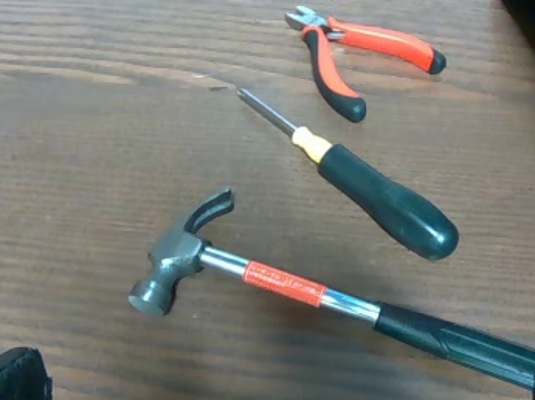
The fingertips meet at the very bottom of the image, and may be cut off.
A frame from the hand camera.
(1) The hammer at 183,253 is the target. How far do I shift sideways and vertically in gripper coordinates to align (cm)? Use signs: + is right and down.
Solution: -4.8, 4.3
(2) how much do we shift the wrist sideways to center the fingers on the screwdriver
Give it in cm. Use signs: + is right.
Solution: 4.9
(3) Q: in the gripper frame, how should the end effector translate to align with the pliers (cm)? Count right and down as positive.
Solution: 1.9, -3.0
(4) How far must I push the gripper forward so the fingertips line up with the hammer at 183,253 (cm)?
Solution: 11.4
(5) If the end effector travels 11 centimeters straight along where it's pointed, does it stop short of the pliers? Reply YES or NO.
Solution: YES
